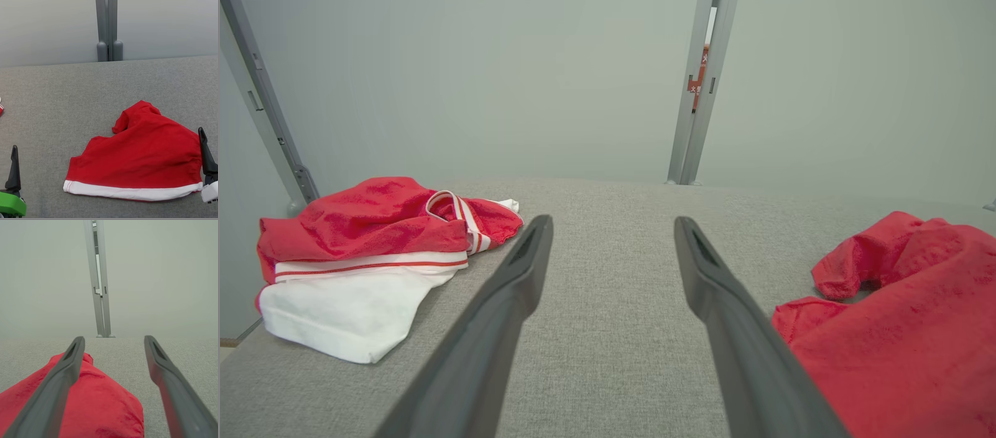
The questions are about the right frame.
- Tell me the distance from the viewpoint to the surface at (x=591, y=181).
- about 48.2 cm
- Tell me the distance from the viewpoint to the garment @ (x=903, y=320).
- about 20.4 cm
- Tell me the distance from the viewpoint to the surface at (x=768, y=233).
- about 36.5 cm
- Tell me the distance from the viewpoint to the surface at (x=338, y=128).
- about 69.8 cm
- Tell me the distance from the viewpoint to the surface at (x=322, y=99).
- about 66.1 cm
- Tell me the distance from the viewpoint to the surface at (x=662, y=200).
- about 42.1 cm
